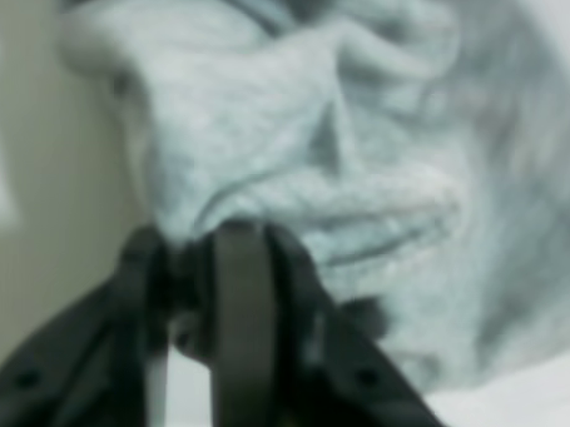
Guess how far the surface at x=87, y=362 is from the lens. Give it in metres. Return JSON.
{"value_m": 0.086}
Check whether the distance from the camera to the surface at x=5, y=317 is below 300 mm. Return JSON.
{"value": true}
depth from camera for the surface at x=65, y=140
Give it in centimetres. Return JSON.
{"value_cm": 17.4}
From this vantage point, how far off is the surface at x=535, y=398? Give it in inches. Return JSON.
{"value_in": 6.0}
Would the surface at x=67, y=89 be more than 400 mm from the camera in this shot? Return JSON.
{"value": false}
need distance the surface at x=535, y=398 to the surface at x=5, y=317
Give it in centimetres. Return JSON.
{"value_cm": 12.5}
